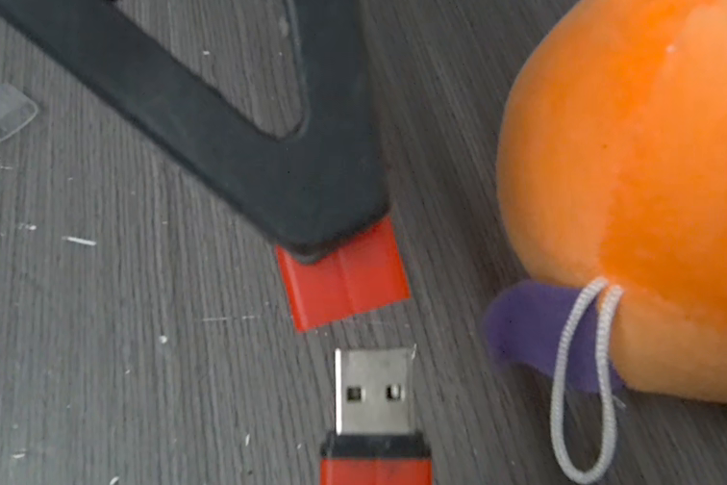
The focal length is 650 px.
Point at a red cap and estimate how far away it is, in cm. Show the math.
Location: (355, 280)
Edges: (286, 291), (400, 259)
Apparent span = √((400 - 286)² + (291 - 259)²) = 118 px
Physical span ≈ 1.6 cm
Distance from the camera = focal length × physical span / apparent span = 650 × 1.6 / 118 = 8.8 cm
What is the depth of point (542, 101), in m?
0.151
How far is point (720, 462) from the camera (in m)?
0.167
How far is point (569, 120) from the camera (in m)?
0.139
